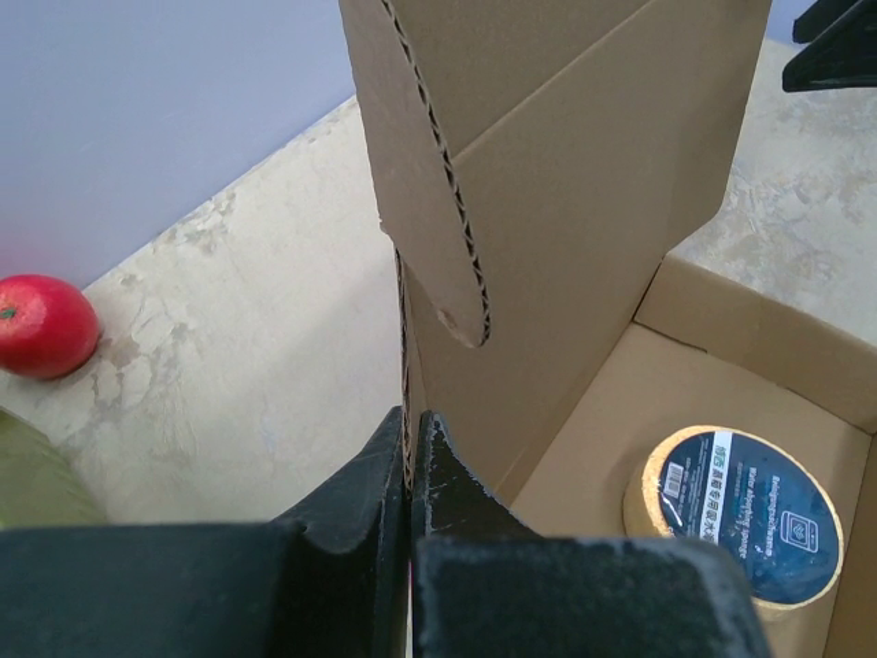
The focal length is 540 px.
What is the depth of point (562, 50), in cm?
15.7
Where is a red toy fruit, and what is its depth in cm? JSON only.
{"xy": [50, 329], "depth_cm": 38.1}
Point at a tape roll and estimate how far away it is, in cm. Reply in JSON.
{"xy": [720, 485], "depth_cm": 29.7}
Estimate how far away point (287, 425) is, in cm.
39.0
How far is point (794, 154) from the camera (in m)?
0.500
